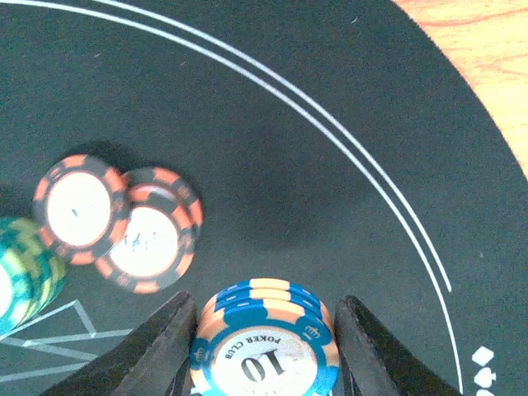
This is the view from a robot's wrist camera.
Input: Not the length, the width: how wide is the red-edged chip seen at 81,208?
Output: About 0.038 metres.
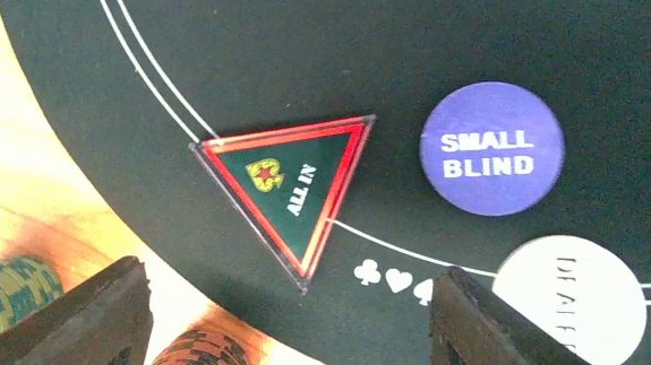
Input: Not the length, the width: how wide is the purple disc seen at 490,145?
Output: About 0.048 metres.
